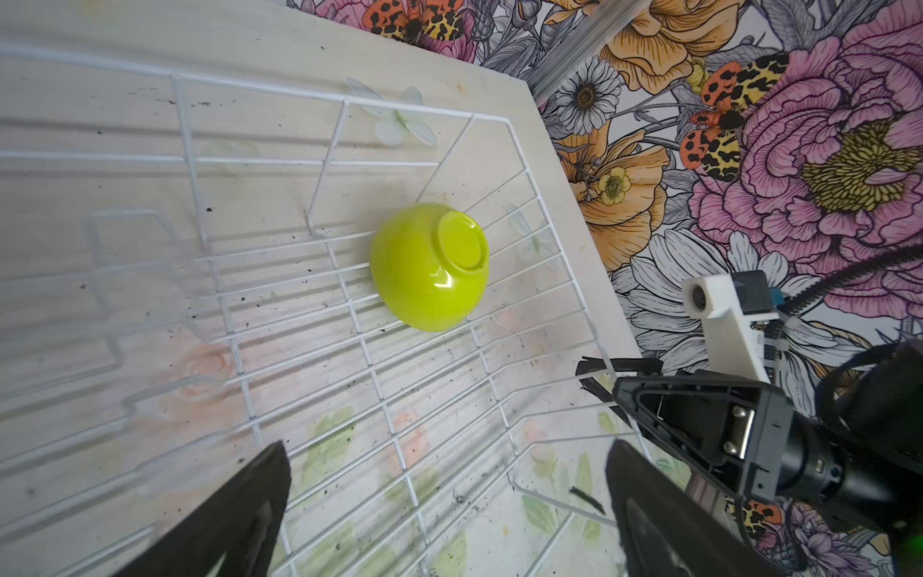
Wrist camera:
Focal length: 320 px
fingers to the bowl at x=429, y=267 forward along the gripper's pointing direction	6.5 inches
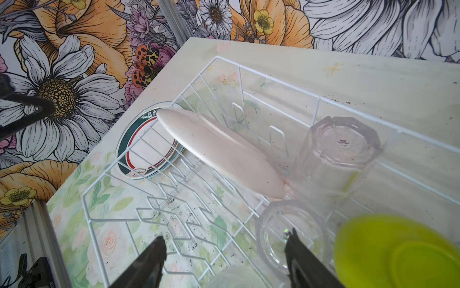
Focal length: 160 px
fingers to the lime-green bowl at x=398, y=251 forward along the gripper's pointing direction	1.1 inches
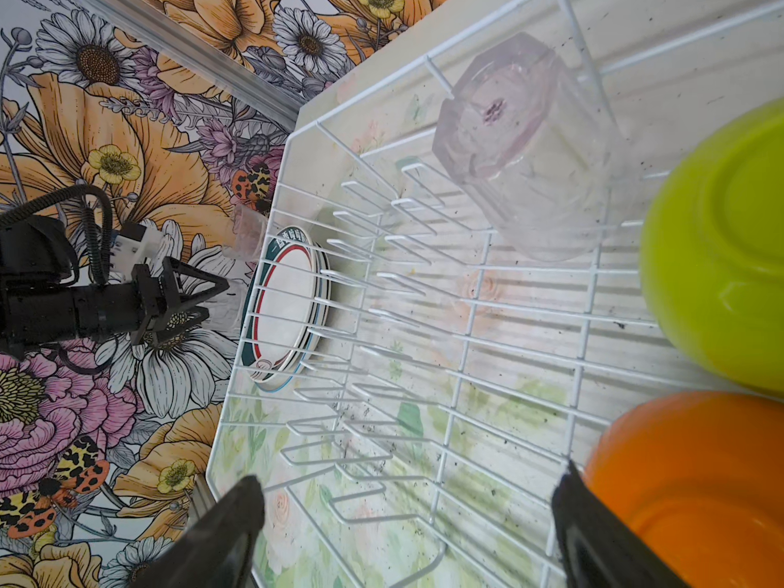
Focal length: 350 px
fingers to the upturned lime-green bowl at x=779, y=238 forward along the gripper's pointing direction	1.5 inches
